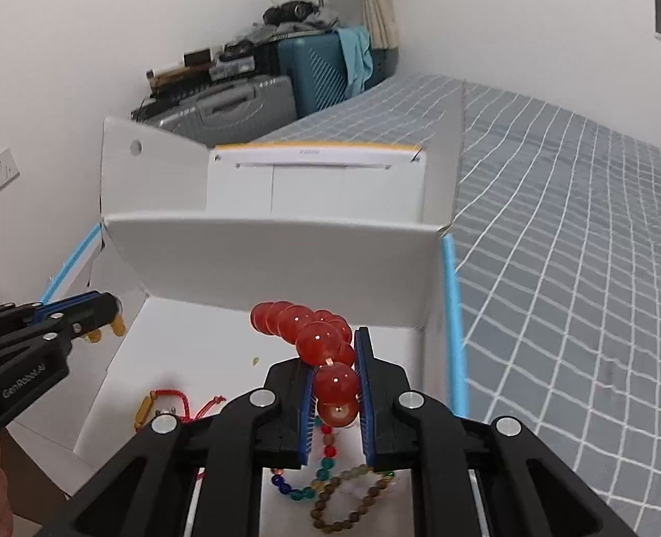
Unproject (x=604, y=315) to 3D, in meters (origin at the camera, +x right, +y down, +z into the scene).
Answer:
(0.332, 0.060, 0.275)

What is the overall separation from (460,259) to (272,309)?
11.97 inches

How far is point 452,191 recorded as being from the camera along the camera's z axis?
213mm

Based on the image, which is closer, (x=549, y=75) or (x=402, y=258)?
(x=402, y=258)

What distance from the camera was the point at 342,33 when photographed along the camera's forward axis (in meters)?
0.856

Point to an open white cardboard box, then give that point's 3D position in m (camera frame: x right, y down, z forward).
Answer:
(275, 255), at (-0.045, -0.011, 0.260)

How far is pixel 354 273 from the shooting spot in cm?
25.7

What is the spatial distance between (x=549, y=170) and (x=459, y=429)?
715mm

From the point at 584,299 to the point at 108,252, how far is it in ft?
1.835

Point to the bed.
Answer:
[589, 286]

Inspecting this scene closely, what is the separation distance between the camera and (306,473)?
20.7cm

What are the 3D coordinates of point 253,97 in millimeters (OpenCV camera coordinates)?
(-216, -469, 765)

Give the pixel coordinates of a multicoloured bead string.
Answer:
[311,471]

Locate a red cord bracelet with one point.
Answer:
(167,404)

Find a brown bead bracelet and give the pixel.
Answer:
(352, 502)

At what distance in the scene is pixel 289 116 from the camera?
0.883 metres

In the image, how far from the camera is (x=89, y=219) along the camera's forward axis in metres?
0.753

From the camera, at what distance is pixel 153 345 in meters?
0.302

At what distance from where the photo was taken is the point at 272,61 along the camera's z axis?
84.2 cm

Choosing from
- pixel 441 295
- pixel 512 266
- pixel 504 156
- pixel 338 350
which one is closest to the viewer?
pixel 338 350

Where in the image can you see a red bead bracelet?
[316, 337]

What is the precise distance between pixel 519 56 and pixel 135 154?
1.119m

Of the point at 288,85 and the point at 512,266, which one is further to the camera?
the point at 288,85
